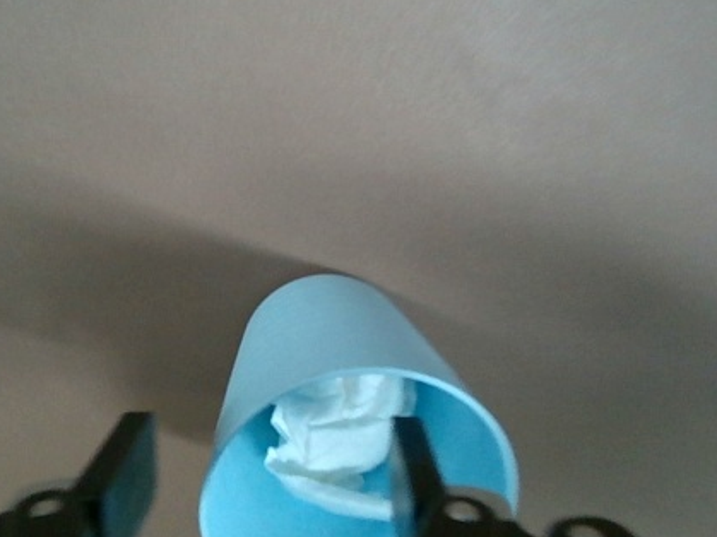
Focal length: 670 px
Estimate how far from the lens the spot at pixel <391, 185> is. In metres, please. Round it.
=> 0.22 metres
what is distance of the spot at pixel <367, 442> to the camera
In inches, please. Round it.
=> 7 inches
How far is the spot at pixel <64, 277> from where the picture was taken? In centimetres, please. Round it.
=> 21 centimetres
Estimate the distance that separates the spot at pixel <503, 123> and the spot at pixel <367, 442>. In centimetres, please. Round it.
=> 11 centimetres
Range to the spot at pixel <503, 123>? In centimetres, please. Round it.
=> 21 centimetres
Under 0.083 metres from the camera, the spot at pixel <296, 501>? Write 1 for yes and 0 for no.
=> 0
